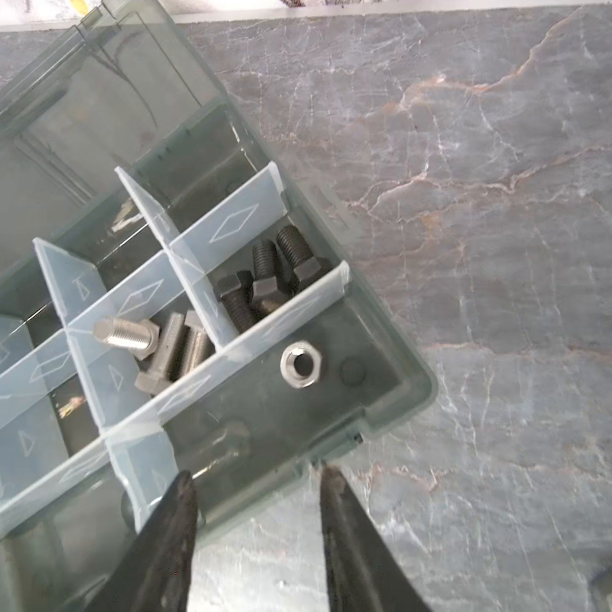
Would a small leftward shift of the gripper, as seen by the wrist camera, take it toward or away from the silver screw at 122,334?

toward

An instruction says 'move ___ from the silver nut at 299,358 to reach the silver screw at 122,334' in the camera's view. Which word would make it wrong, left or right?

right

